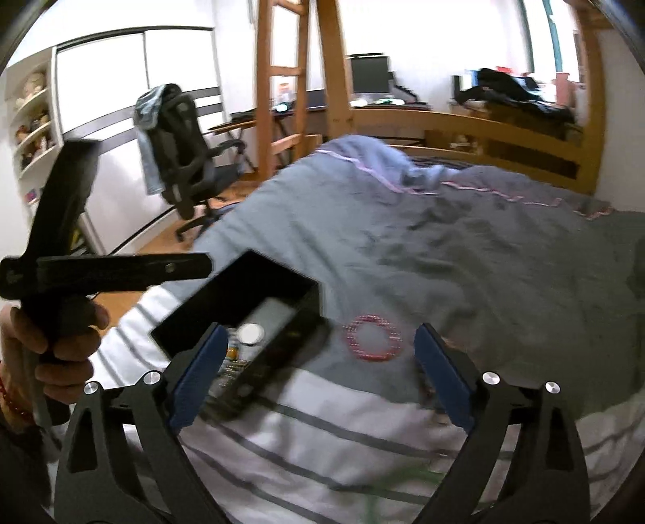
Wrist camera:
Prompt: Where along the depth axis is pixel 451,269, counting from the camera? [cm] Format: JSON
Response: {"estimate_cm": 33.0}

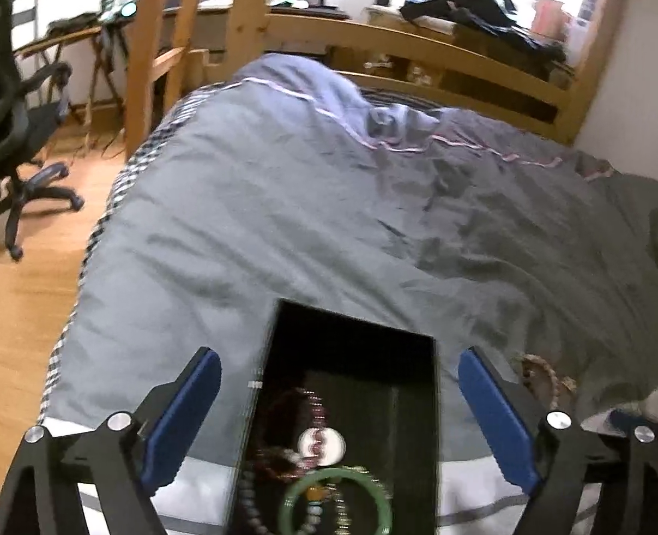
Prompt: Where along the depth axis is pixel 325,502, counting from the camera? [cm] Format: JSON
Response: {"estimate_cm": 18.7}

